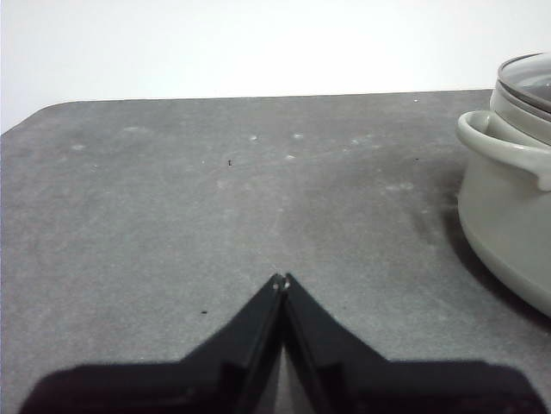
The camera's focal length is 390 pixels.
[request] Which way should the gripper move sideways to get away from the pot at pixel x=505, y=187, left or right?
[reply] left
[request] Compared with the pot at pixel x=505, y=187, is the lid down or up in the picture?
[reply] up
[request] Is the end effector offset to the left relative to the lid?
[reply] yes
